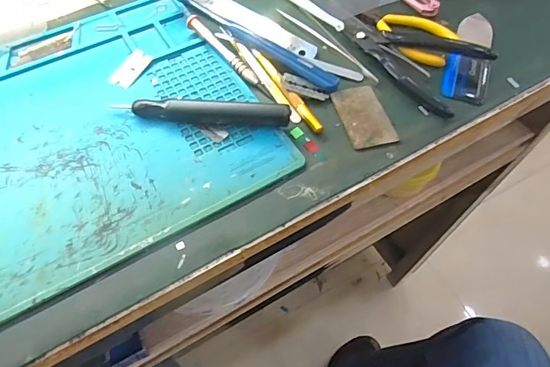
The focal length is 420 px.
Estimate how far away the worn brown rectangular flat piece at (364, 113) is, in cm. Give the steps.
Endpoints: (350, 87), (377, 146)
Actual size ≈ 5.2 cm
Apparent size = sqrt((377 - 350)^2 + (146 - 87)^2) = 65 px
Distance from the camera = focal length * actual size / apparent size = 420 * 5.2 / 65 = 33.6 cm
